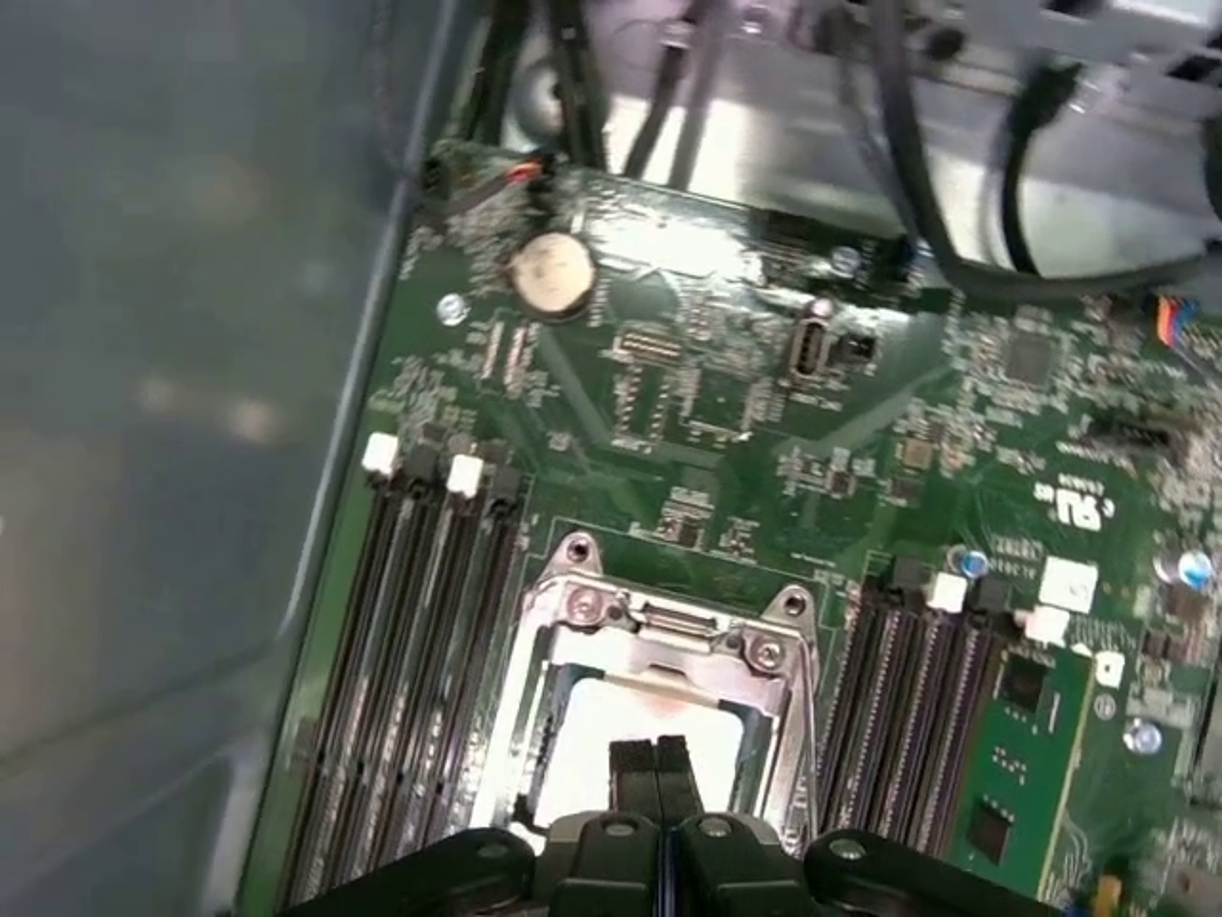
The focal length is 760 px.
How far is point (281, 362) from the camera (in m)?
0.152
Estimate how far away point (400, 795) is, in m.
0.189
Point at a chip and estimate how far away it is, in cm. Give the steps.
Location: (1024, 677)
Edge pixels: (1015, 706), (1030, 659)
Span in the image = √((1030 − 1015)² + (706 − 659)²) = 49 px
True span ≈ 1.1 cm
Distance = focal length × true span / span in the image = 760 × 1.1 / 49 = 17.1 cm
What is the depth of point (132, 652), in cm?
12.5
